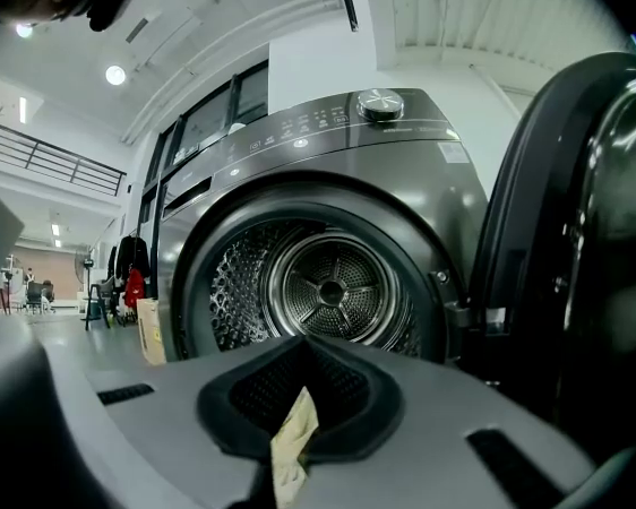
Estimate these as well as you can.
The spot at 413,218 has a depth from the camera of 17.7 cm.
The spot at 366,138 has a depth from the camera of 19.0 cm.
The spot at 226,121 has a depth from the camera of 204.2 cm.
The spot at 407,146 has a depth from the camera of 18.0 cm.
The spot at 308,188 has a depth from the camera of 21.5 cm.
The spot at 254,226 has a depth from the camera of 24.2 cm.
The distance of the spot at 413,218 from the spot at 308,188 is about 13.4 cm.
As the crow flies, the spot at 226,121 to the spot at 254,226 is 303.3 cm.
